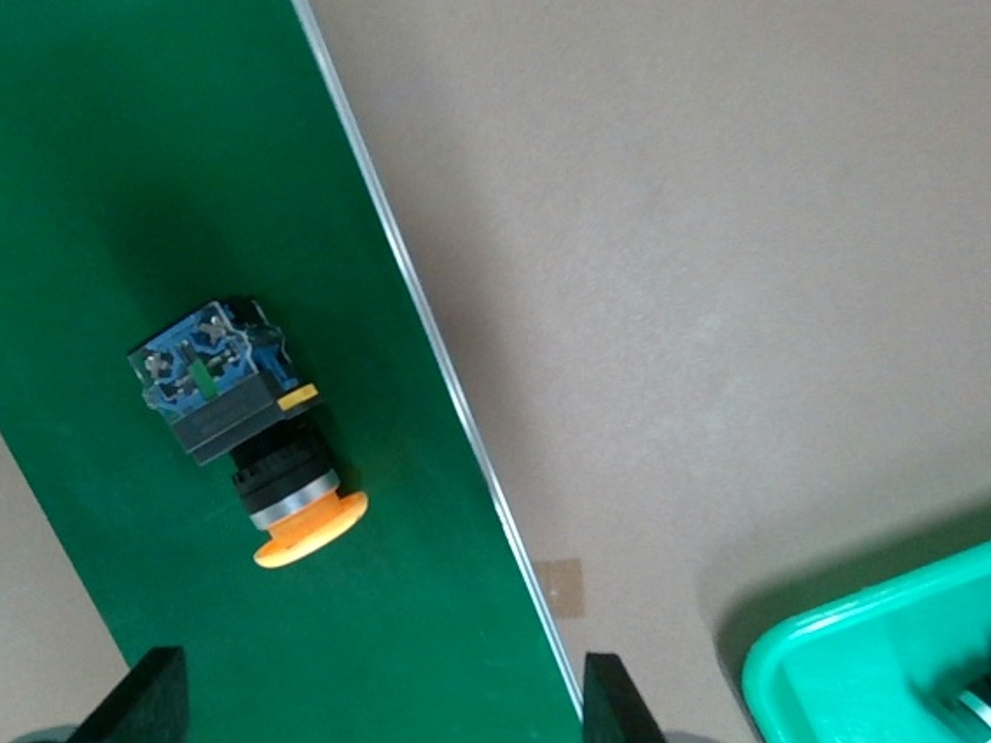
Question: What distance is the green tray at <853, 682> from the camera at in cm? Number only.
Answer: 29.8

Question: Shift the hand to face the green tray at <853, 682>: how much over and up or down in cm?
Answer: right 19.8, then down 7.1

